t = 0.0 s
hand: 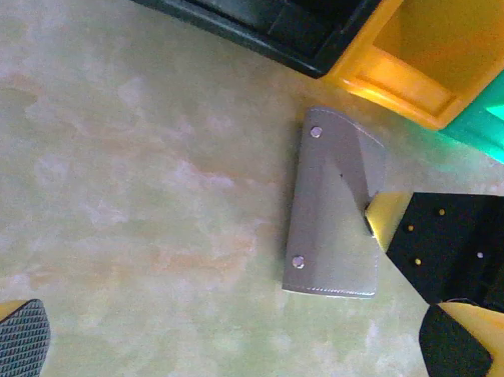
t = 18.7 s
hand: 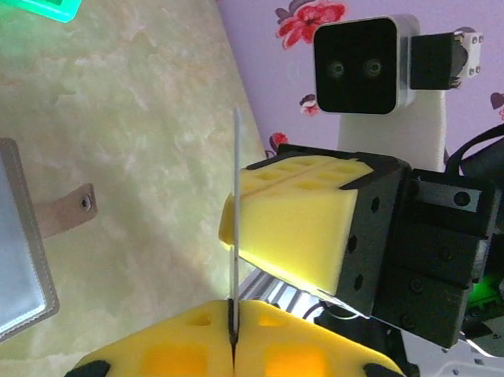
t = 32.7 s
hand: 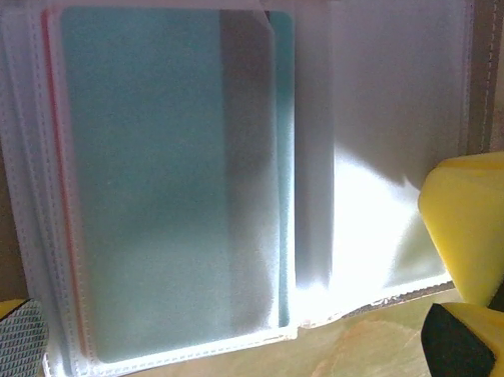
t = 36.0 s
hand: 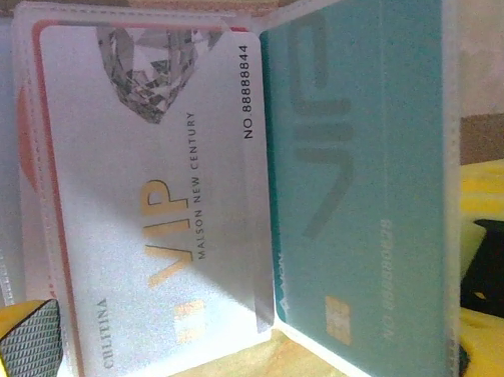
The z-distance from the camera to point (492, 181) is 113 millimeters.
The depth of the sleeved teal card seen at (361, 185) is 83 millimeters.
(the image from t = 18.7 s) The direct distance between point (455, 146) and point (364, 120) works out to 502 millimeters.
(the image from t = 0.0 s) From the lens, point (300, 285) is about 222 millimeters away.
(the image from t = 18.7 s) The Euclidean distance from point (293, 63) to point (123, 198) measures 462 millimeters.
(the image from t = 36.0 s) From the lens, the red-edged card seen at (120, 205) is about 91 millimeters away.
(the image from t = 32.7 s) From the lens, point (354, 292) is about 128 millimeters away.
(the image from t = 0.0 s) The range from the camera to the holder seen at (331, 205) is 231 millimeters.
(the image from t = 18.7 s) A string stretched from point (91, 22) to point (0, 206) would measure 199 millimeters.
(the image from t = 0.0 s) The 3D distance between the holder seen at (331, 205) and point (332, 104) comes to 76 millimeters.
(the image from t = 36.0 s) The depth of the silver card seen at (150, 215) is 95 millimeters.
